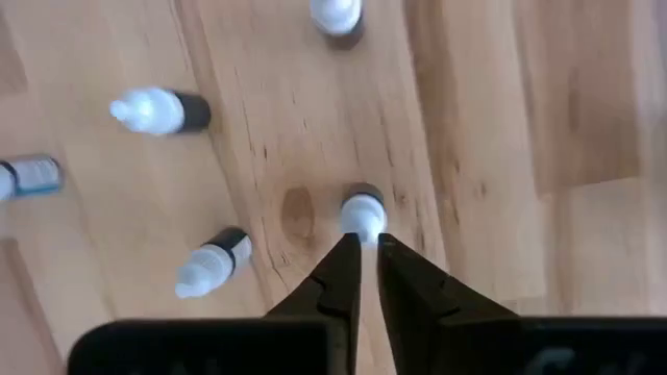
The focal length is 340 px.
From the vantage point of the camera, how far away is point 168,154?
0.16 metres

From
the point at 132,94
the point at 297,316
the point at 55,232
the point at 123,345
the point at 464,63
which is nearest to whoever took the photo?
the point at 123,345

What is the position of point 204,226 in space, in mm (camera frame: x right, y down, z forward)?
(-67, 19, 168)

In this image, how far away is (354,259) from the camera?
0.09 metres

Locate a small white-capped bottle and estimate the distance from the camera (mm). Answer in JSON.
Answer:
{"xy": [363, 213], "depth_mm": 144}

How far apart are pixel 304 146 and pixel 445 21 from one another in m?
0.08

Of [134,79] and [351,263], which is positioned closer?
[351,263]

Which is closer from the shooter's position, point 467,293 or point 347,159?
point 467,293

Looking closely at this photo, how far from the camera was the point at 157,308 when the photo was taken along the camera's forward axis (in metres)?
0.18

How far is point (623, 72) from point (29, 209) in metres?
0.29

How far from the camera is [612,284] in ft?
0.51

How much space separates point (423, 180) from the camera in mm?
154

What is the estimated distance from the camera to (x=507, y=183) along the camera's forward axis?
15.1 cm

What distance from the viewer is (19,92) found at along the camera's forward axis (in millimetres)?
164

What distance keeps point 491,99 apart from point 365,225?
77 millimetres

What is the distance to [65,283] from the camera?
0.598 feet

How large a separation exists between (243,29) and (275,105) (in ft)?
0.12

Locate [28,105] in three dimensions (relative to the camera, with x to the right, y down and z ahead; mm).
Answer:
(-153, -41, 165)
